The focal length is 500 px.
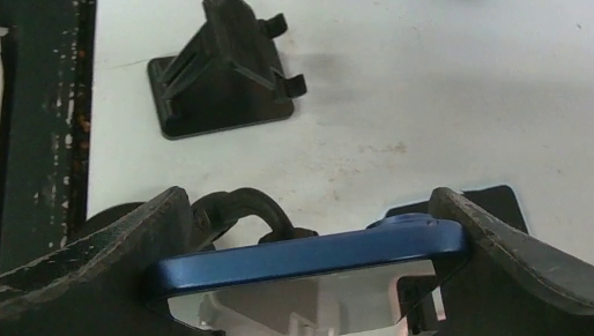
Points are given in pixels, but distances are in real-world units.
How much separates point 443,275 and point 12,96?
361 mm

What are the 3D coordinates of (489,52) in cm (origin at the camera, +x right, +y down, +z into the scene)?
(21.1, -12.7, 53.2)

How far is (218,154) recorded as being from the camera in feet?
1.340

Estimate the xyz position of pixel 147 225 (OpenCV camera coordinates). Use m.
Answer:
(-0.033, 0.013, 0.113)

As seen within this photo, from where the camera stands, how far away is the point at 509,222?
1.514ft

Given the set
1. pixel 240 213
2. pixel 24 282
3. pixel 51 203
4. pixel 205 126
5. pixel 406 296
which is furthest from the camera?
pixel 205 126

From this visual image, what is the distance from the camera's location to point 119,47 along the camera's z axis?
0.407 m

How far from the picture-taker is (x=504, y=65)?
534mm

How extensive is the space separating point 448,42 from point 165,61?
295mm

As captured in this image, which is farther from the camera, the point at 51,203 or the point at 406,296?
the point at 51,203

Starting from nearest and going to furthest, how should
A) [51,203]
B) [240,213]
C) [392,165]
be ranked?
1. [240,213]
2. [51,203]
3. [392,165]

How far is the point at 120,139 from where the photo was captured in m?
0.388

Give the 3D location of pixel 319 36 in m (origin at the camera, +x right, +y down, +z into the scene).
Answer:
(0.022, -0.126, 0.470)

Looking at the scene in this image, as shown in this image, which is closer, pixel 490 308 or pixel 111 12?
pixel 490 308

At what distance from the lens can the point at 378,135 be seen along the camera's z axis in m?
0.459

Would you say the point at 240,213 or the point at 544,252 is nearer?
the point at 544,252

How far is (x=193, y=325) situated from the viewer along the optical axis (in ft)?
0.430

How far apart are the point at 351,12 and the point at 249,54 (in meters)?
0.203

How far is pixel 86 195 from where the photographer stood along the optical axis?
372 millimetres

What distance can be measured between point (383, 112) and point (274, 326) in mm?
349

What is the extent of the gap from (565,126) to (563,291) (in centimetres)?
53.2

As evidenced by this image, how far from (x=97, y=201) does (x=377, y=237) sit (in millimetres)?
311

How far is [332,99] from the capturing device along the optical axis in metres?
0.455
